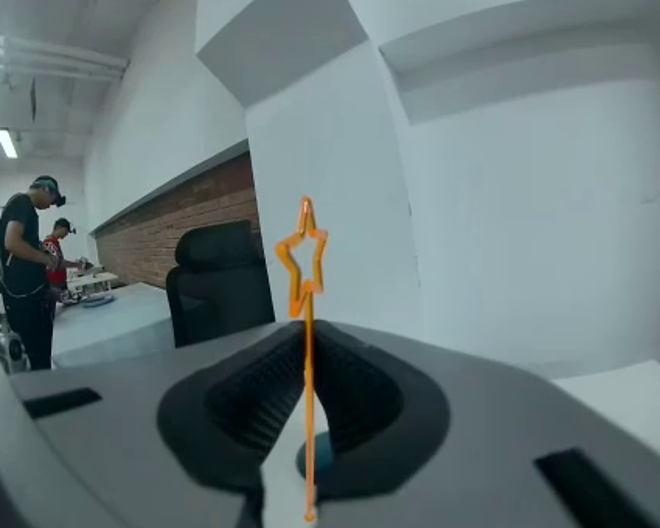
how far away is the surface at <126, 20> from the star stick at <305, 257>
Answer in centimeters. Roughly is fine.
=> 276 centimeters
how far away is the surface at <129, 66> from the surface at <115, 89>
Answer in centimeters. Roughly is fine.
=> 52 centimeters
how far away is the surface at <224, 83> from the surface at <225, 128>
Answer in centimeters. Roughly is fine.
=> 22 centimeters
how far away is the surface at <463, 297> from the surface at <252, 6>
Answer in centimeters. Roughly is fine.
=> 85 centimeters
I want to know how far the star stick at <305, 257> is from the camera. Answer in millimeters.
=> 563 millimeters
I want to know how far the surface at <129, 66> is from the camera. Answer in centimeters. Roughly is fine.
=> 112 centimeters
